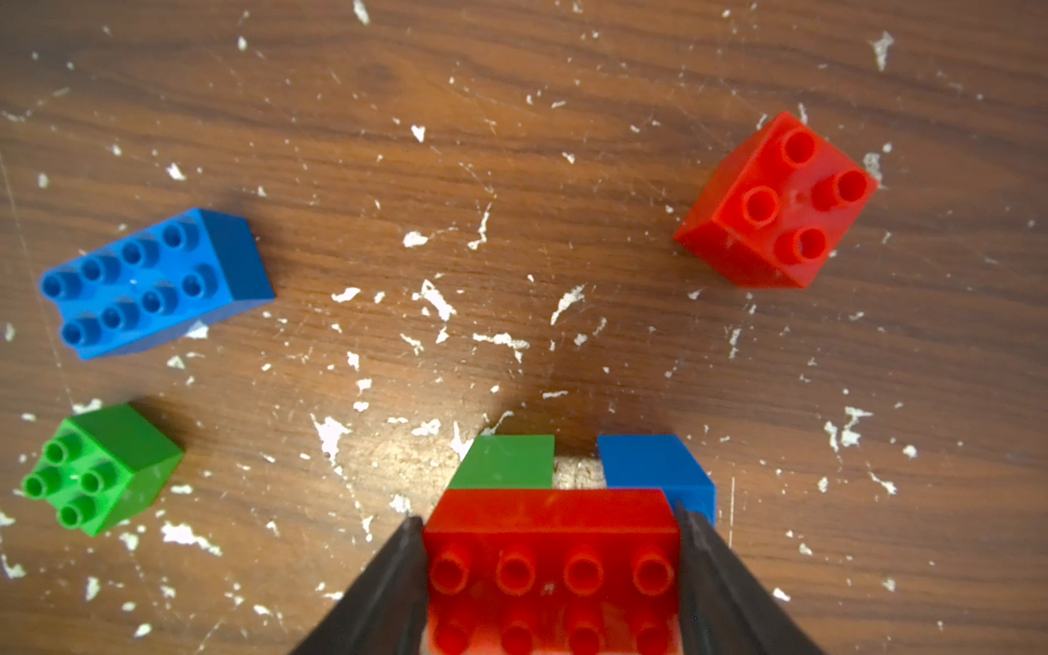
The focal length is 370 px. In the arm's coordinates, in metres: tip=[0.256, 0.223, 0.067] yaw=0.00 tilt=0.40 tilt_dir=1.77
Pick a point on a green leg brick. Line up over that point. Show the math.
Green leg brick: at (507, 460)
Going straight down, the gripper lands at: (543, 540)
Error right in the image ~ -0.014 m
Error up in the image ~ 0.008 m
Image right, in the arm's axes = (cos(yaw), sin(yaw)) = (cos(0.00), sin(0.00)) = (1.000, 0.000)
Image up, in the arm's axes = (-sin(yaw), cos(yaw)) = (0.000, 1.000)
Move = error right * image right + error up * image up = -0.014 * (1.000, 0.000) + 0.008 * (0.000, 1.000) = (-0.014, 0.008) m
New position = tip + move = (0.256, 0.223) + (-0.014, 0.008) = (0.242, 0.231) m
Distance to move = sqrt((-0.014)**2 + 0.008**2) = 0.016 m
Lined up to begin with (within 0.02 m)? 0.016 < 0.02, so yes
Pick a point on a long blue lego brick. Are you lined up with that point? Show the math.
Long blue lego brick: at (645, 460)
Going straight down, the gripper lands at: (543, 540)
Error right in the image ~ 0.032 m
Error up in the image ~ 0.008 m
Image right, in the arm's axes = (cos(yaw), sin(yaw)) = (cos(0.00), sin(0.00)) = (1.000, 0.000)
Image up, in the arm's axes = (-sin(yaw), cos(yaw)) = (0.000, 1.000)
Move = error right * image right + error up * image up = 0.032 * (1.000, 0.000) + 0.008 * (0.000, 1.000) = (0.032, 0.008) m
New position = tip + move = (0.256, 0.223) + (0.032, 0.008) = (0.288, 0.231) m
Distance to move = sqrt(0.032**2 + 0.008**2) = 0.033 m
Lined up (within 0.02 m)? 0.033 >= 0.02, so no
